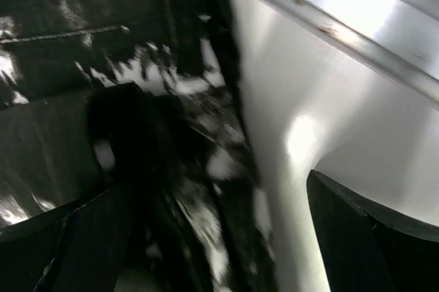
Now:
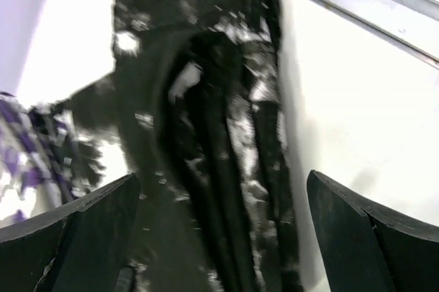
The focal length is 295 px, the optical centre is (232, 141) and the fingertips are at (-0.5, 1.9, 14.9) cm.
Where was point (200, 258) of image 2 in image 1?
out of view
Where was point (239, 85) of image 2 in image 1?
[183, 167]
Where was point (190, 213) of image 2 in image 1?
out of view
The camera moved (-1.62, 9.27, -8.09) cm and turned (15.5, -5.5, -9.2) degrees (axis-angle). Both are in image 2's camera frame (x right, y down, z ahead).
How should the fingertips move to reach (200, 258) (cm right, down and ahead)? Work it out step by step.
Same point in image 1: out of view, so can't triangulate
Depth: about 21.1 cm
Right of the camera = (x - centre x) * depth / focal length = (200 - 232) * 21.1 / 295 = -2.3 cm
Down from the camera = (y - centre y) * depth / focal length = (258 - 141) * 21.1 / 295 = 8.4 cm
From the fingertips = (right, down, depth) - fingertips = (-2.3, 8.4, 21.1) - (-0.5, 1.9, 14.9) = (-1.8, 6.5, 6.2) cm
Between the fingers? no
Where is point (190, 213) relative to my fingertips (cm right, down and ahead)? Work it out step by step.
Same point in image 1: out of view, so can't triangulate
Depth: about 21.2 cm
Right of the camera = (x - centre x) * depth / focal length = (190 - 232) * 21.2 / 295 = -3.0 cm
Down from the camera = (y - centre y) * depth / focal length = (213 - 141) * 21.2 / 295 = 5.2 cm
From the fingertips = (right, down, depth) - fingertips = (-3.0, 5.2, 21.2) - (-0.5, 1.9, 14.9) = (-2.5, 3.3, 6.3) cm
Between the fingers? no
